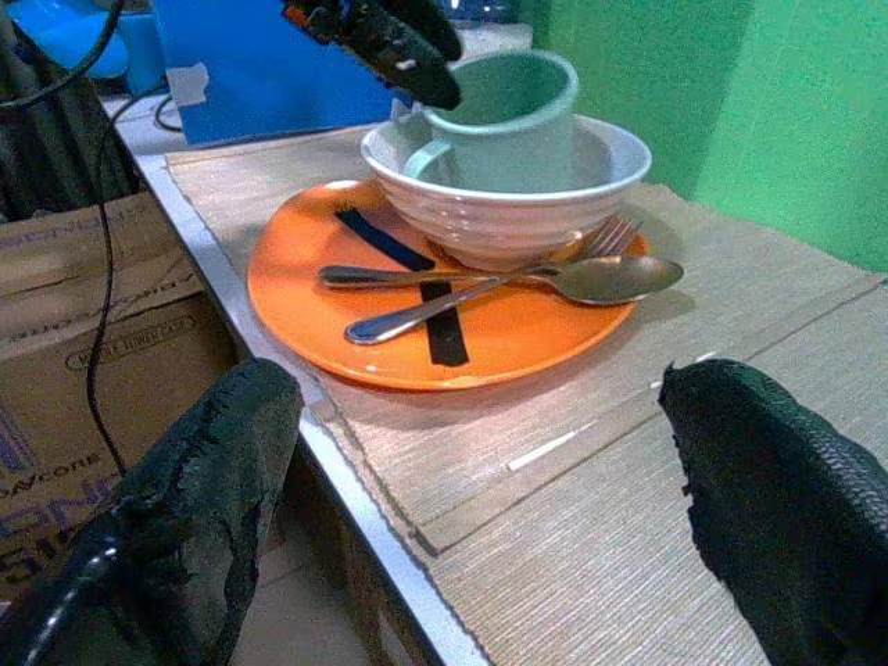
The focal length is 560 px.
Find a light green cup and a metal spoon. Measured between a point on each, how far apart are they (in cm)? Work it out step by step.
Light green cup: pixel (507, 138), depth ≈ 28.1 cm
Metal spoon: pixel (602, 280), depth ≈ 28.3 cm
Offset across the image ≈ 8.6 cm
Depth offset = 28.3 - 28.1 = 0.2 cm
Straight-line distance = √(offset across the image² + depth offset²) = √(8.6² + 0.2²) = 8.6 cm
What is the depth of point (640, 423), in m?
0.24
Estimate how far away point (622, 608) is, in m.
0.18
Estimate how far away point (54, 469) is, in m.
0.63
